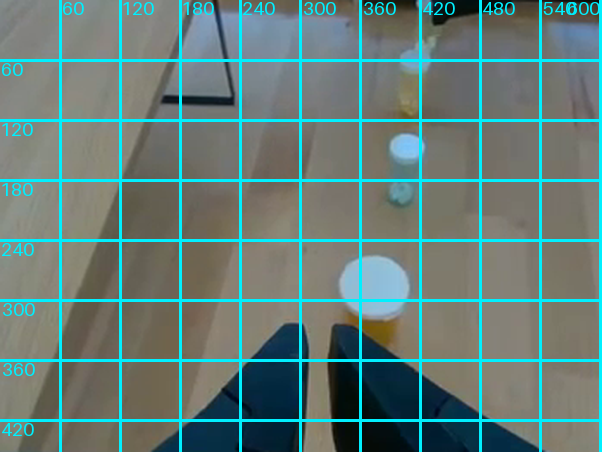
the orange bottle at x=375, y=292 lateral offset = right 6 cm
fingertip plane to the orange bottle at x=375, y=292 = 24 cm
